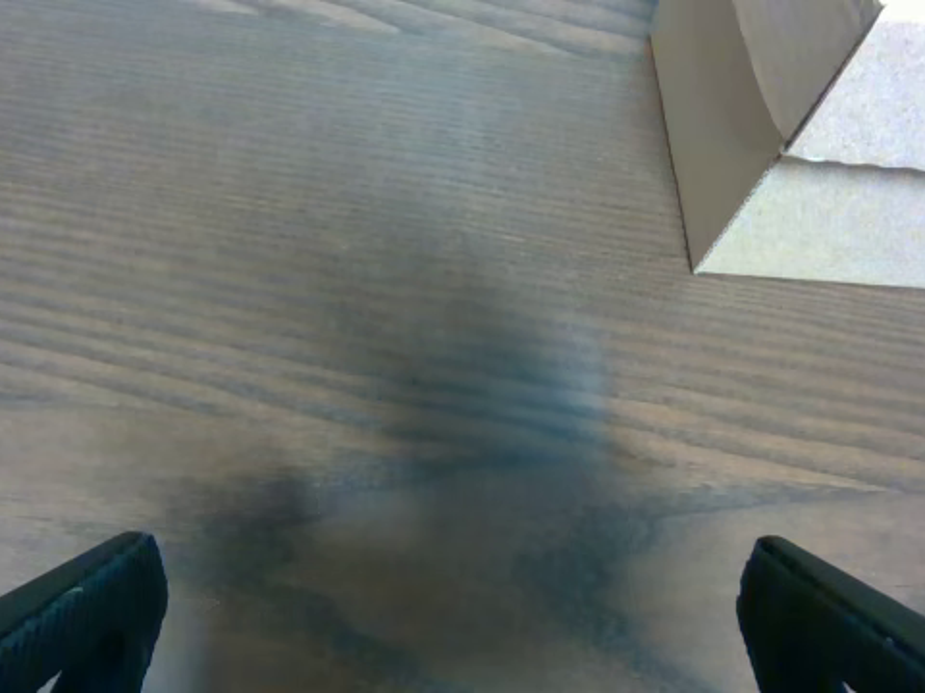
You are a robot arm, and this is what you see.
the box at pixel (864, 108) lateral side relative to the gripper: right
forward gap from fingertips along the tool axis to the box: 89mm
tool-frame up/down offset to the box: up by 58mm
